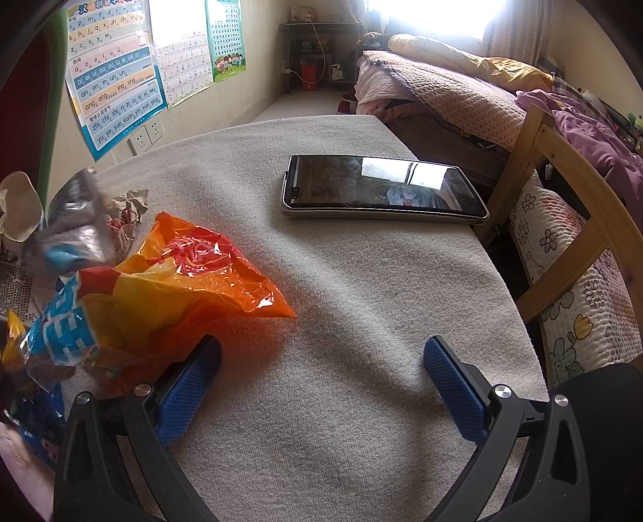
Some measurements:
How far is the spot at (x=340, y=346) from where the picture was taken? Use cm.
11.0 cm
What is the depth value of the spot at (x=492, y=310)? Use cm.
12.1 cm
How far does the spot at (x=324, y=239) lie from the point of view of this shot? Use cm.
15.1 cm
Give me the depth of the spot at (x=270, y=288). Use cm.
10.6 cm
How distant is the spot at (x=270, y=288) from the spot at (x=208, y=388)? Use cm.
5.8 cm
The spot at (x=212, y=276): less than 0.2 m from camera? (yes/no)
yes
